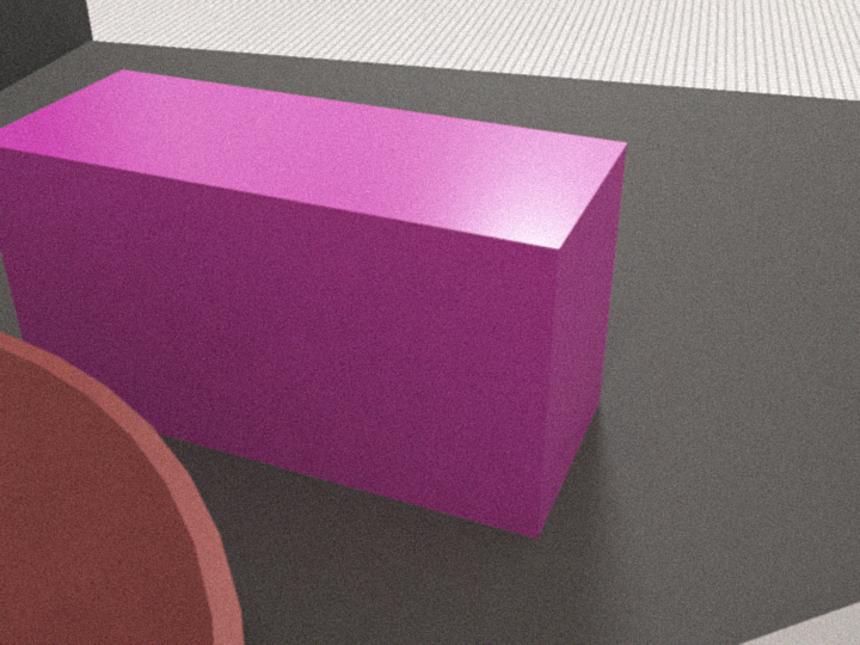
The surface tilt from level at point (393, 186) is 0 degrees.
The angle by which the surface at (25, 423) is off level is 59 degrees.
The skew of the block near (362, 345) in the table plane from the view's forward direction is 68 degrees.
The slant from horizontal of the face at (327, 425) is 90 degrees.
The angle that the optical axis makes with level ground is 32 degrees.
